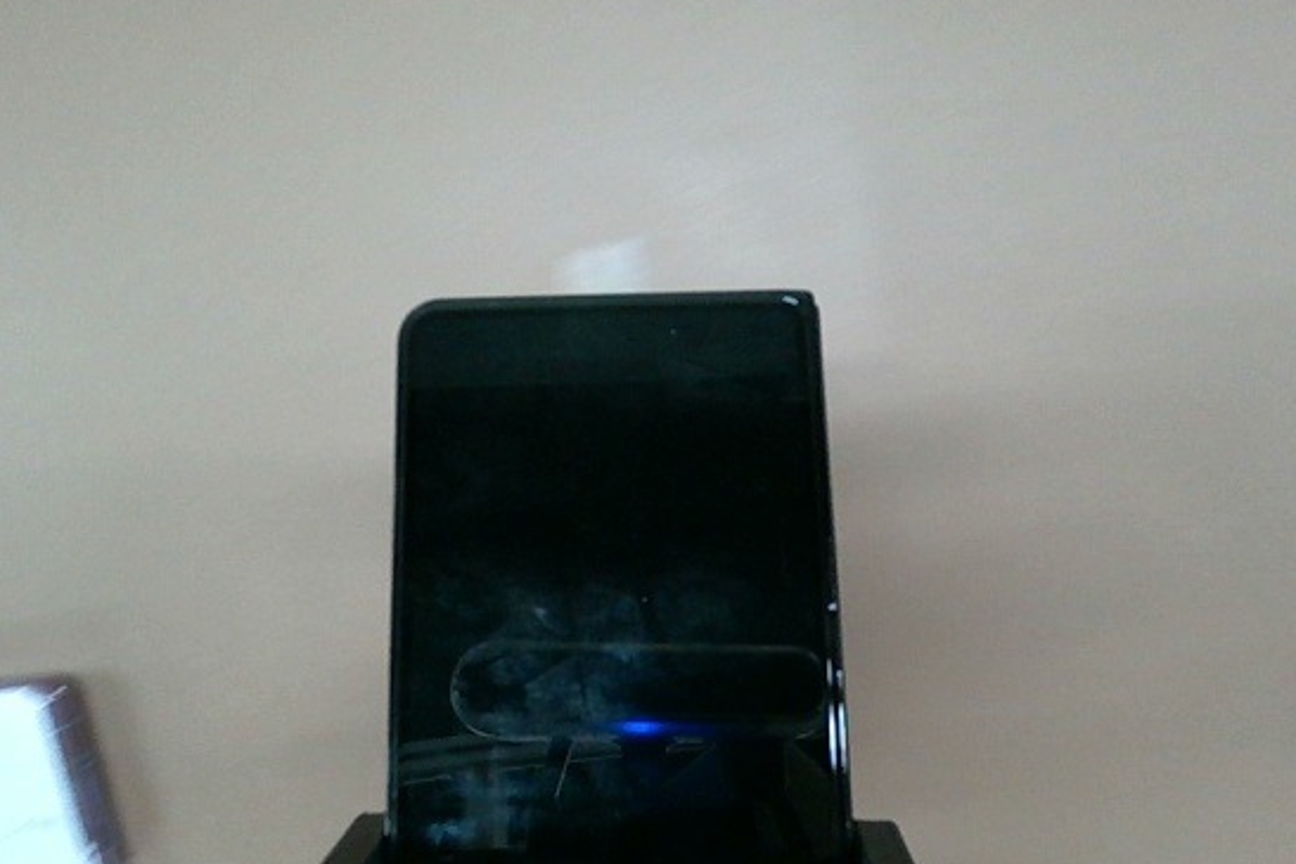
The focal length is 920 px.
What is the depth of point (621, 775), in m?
0.132
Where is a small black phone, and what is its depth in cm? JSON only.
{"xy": [621, 848], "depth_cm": 13.1}
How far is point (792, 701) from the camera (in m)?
0.132
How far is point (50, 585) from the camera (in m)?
0.336
